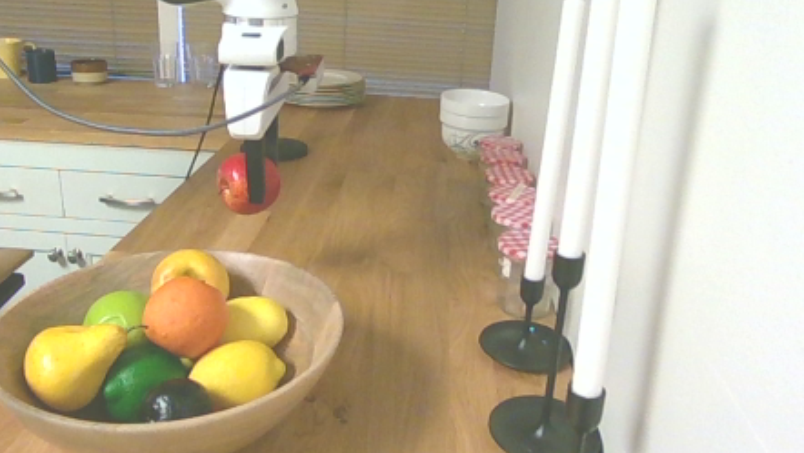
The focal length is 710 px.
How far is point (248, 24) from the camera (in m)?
0.789
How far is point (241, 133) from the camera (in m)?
0.777
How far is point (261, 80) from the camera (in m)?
0.761
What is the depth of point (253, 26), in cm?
78.9
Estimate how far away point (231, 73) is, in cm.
76.4
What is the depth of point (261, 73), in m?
0.764
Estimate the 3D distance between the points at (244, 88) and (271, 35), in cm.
7.0
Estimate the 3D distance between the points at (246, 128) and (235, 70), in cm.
6.3
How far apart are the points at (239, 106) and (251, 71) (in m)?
0.039
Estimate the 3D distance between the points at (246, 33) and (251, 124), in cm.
10.2
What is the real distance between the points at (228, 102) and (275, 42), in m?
0.083
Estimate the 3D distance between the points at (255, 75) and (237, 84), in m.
0.022
